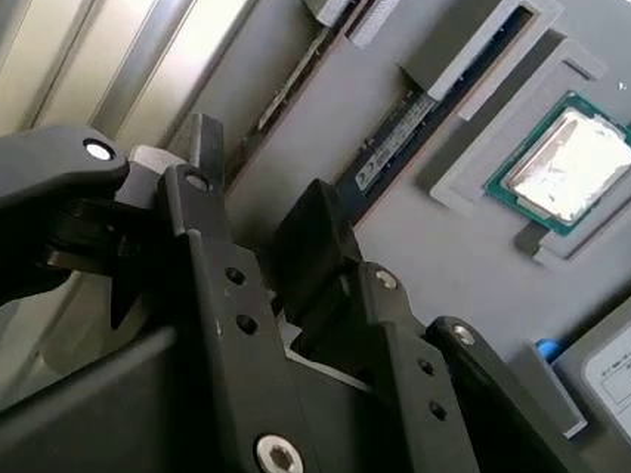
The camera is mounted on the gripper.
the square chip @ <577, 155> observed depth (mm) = 175
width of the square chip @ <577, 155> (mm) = 36
